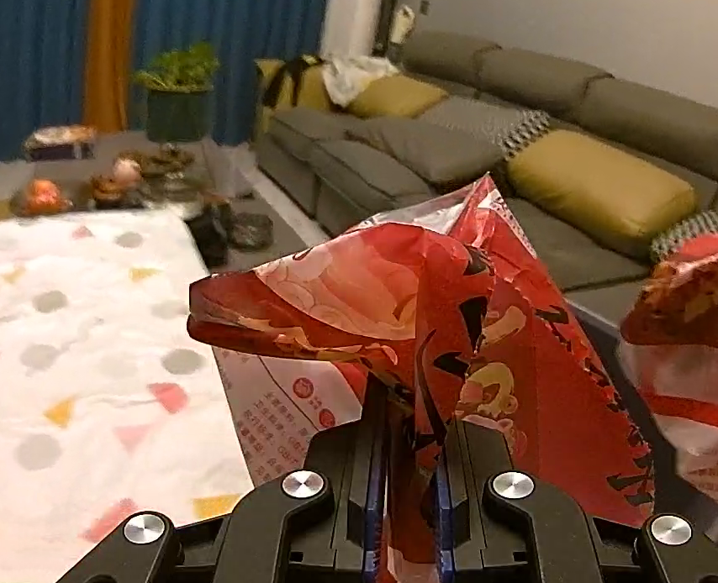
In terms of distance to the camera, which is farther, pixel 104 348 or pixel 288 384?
pixel 104 348

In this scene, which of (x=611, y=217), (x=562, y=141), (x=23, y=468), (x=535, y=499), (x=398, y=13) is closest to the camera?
(x=535, y=499)

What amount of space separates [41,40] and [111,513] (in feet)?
10.220

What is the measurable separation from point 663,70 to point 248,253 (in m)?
1.680

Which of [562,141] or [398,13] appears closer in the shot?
[562,141]

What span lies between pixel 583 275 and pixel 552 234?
9.85 inches

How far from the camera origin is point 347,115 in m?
2.531

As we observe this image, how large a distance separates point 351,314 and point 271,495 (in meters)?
0.046

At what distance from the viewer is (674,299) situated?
0.393 feet

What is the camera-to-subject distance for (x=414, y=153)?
1803 mm

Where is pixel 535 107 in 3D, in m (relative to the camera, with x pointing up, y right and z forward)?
(0.770, 0.734, 1.967)

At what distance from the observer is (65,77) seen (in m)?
2.500

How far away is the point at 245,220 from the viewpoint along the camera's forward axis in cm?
114.6

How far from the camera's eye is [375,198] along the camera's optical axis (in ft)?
5.436

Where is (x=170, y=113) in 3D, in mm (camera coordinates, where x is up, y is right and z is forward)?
(447, -494, 1204)

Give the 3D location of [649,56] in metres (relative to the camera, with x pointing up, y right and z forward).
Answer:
(0.923, 1.131, 1.634)

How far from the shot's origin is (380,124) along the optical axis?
1.995m

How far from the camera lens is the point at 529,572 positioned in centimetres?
6.4

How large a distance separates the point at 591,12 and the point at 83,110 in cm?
281.7

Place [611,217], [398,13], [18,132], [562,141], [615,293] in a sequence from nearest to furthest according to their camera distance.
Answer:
[615,293] < [611,217] < [562,141] < [18,132] < [398,13]

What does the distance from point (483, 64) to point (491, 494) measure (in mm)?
2460

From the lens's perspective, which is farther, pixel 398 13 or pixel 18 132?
pixel 398 13

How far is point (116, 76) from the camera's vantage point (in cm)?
266.4
